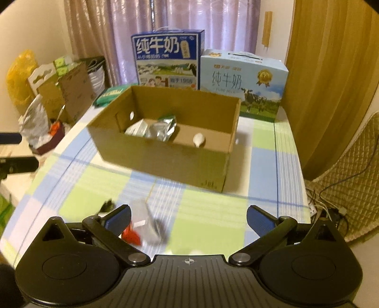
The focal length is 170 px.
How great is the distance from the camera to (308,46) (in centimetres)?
42.8

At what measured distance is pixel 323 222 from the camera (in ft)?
0.229

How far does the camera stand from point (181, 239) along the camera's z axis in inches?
12.76

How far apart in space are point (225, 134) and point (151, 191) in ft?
0.884

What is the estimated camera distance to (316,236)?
0.063 meters

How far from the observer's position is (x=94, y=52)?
1.345 metres

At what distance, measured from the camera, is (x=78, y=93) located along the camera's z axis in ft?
3.617

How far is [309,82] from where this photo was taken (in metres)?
0.527

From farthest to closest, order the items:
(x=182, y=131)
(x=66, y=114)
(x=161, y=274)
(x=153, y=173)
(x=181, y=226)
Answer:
(x=66, y=114)
(x=182, y=131)
(x=153, y=173)
(x=181, y=226)
(x=161, y=274)

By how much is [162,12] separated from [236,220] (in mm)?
1474

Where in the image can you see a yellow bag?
(20, 76)

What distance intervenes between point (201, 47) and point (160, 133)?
287 mm

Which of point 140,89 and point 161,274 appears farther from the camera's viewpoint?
point 140,89

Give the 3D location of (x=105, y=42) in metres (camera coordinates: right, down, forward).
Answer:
(-0.753, -1.084, 1.198)

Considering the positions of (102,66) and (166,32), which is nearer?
(166,32)

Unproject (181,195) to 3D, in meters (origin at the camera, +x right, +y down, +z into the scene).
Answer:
(-0.017, 0.072, 0.392)

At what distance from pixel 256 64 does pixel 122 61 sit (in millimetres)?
1400

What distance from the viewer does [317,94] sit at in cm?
55.3
